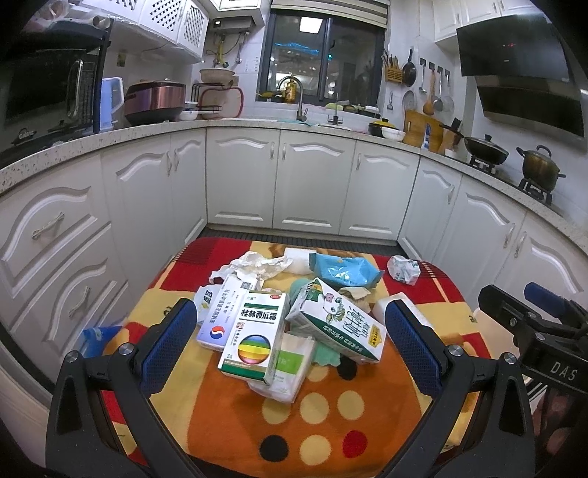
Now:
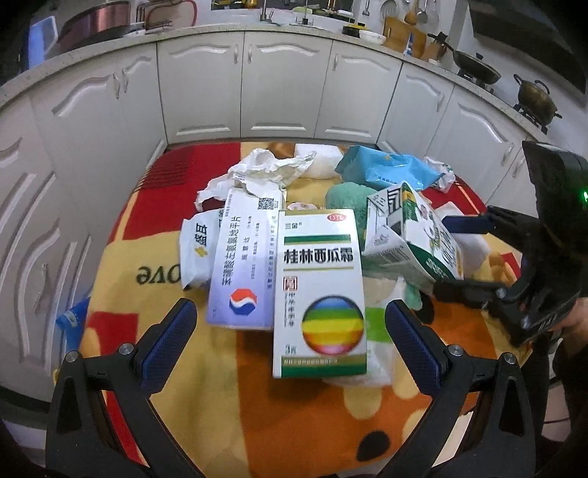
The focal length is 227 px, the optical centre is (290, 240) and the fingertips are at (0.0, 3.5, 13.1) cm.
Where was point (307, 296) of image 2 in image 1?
[246, 332]
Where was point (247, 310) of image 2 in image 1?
[218, 336]
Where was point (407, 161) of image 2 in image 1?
[358, 263]
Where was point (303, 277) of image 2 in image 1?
[247, 323]
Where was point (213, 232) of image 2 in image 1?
[215, 297]
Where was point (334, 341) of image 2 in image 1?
[252, 357]
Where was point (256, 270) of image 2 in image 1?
[228, 319]
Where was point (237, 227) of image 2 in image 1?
[226, 295]
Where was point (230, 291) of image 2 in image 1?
[212, 326]
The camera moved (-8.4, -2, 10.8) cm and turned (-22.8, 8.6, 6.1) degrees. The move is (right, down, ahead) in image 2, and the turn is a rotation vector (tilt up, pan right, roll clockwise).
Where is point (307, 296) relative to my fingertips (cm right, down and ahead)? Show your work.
Match in image 1: (246, 332)
Lens distortion: small
With the camera's turn undone = (246, 332) rotated by (22.8, -8.6, -6.1) degrees = (219, 244)
Shift in x = 219 - 307 = -88 px
Pixels from centre = 219 - 290 = -71 px
Depth = (focal length × move right - pixels from centre × move ahead) / shift = (227 × (-8.4) - (-71) × 10.8) / (-88) = (-1906.8 - (-766.8)) / (-88) = -1140 / (-88) = 13.0 cm
Right of the camera = (x - centre x) × depth / focal length = (307 - 290) × 13.0 / 227 = 1.0 cm
Down from the camera = (y - centre y) × depth / focal length = (296 - 240) × 13.0 / 227 = 3.2 cm
From the fingertips = (right, down, depth) - fingertips = (1.0, 3.2, 13.0) - (0.0, 3.5, 13.1) = (1.0, -0.3, -0.1) cm
Between the fingers? yes
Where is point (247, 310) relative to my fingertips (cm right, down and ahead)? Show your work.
Match in image 1: (218, 336)
Lens distortion: too large to triangulate
Depth by eye ≈ 13.5 cm
Right of the camera ≈ -2.7 cm
Down from the camera ≈ 4.3 cm
From the fingertips = (right, down, depth) - fingertips = (-2.7, 4.3, 13.5) - (0.0, 3.5, 13.1) = (-2.7, 0.8, 0.4) cm
Between the fingers? maybe
